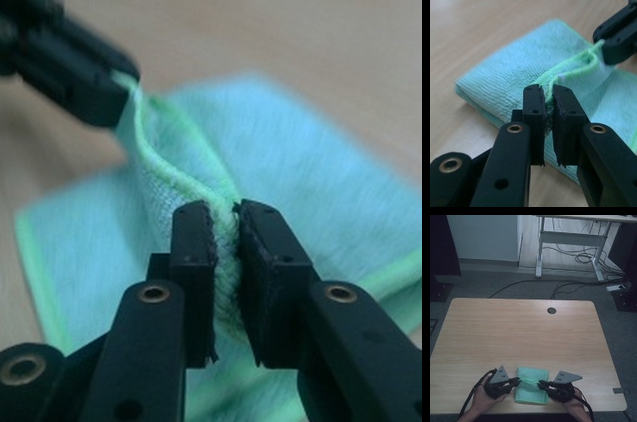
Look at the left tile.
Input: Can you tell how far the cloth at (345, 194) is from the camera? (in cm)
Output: 12.1
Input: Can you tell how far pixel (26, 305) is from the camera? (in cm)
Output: 14.9
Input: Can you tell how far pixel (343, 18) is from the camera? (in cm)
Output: 28.1
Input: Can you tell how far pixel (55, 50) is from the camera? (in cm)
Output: 13.6
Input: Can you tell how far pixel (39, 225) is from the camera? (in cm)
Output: 16.8
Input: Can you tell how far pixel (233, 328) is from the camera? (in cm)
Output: 8.8
